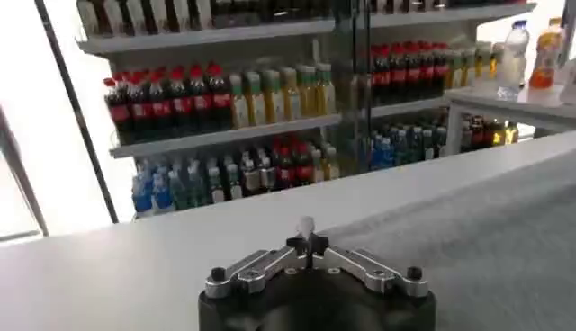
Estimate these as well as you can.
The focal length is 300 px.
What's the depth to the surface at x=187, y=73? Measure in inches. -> That's 46.0 inches.
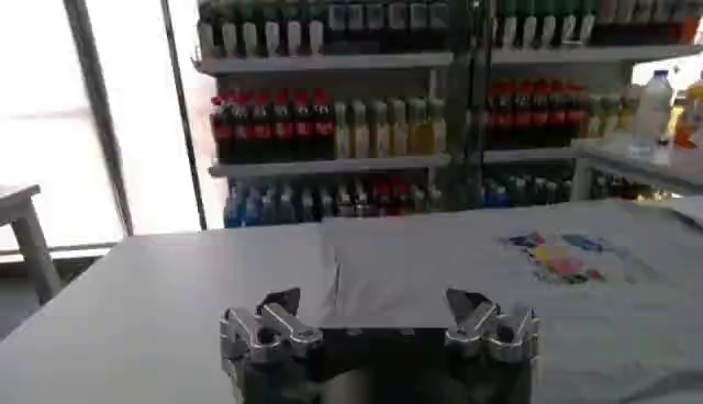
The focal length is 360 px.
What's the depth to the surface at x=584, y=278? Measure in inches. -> That's 16.9 inches.
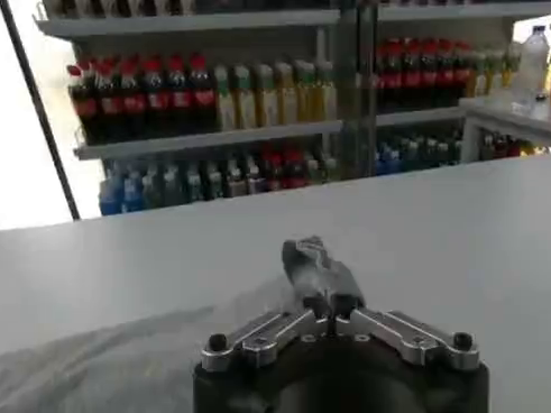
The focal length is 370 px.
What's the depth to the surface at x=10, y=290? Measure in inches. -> That's 15.8 inches.
